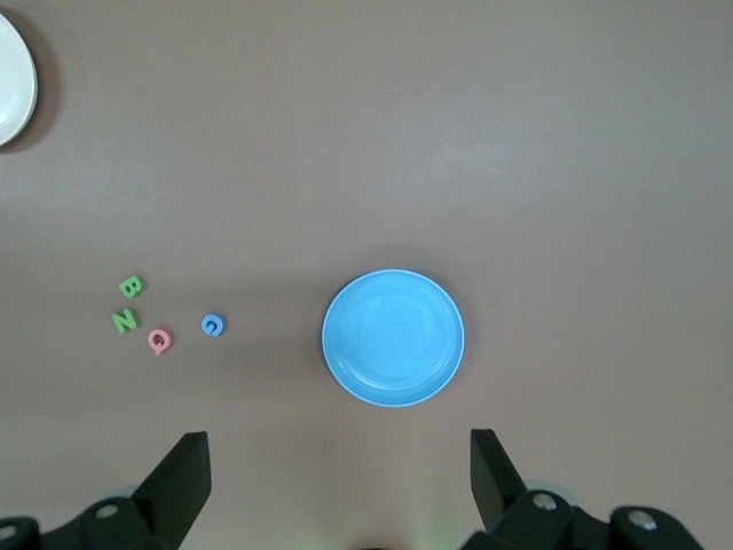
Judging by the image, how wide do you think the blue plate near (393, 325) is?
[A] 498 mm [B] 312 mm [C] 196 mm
[C] 196 mm
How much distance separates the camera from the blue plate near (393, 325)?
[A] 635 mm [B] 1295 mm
[A] 635 mm
